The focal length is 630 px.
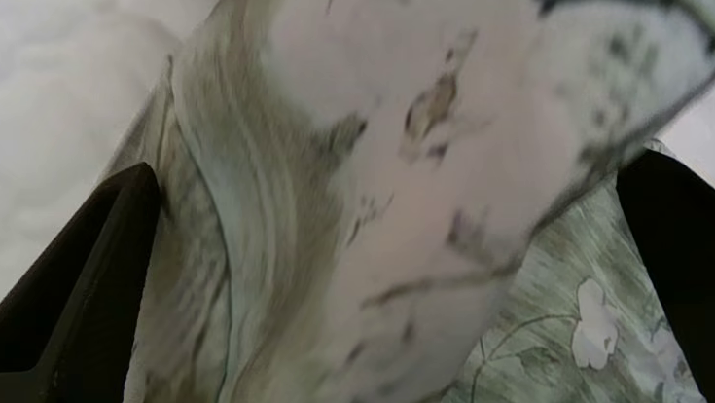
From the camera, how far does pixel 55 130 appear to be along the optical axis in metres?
0.324

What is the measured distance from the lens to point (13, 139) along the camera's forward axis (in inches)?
12.63

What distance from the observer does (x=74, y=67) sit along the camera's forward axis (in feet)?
1.081

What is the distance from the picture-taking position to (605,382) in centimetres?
36.5

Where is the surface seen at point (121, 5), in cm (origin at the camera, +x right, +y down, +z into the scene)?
(-13.4, -11.1, 35.2)

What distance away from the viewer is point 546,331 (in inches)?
13.99

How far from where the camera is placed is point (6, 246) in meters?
0.308

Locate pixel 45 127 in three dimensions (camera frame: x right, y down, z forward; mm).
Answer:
(-164, -39, 324)

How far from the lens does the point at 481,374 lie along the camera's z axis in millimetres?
330

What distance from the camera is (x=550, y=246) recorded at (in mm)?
364

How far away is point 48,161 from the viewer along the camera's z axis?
32.1 centimetres
